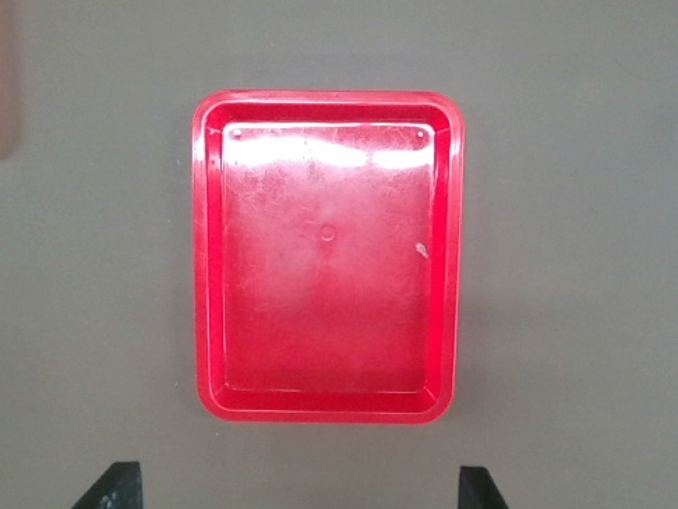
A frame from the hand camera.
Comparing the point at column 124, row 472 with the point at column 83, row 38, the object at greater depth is the point at column 83, row 38.
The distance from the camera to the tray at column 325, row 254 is 22.4 inches.
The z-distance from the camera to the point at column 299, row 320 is 22.6 inches.
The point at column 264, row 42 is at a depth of 21.8 inches.
